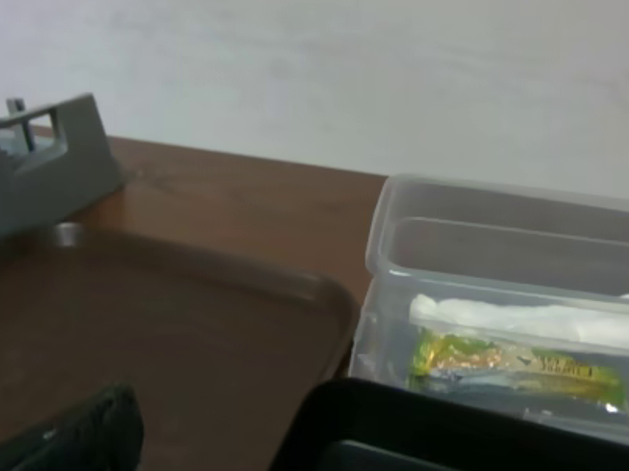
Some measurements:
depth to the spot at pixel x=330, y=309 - 38.3 cm.
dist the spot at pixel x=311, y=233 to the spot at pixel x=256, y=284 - 9.9 cm.
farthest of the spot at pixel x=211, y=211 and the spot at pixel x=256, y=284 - The spot at pixel x=211, y=211.
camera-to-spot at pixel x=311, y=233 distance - 48.9 cm.
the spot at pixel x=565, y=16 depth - 48.1 cm.
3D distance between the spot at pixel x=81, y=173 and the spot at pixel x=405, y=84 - 34.2 cm.
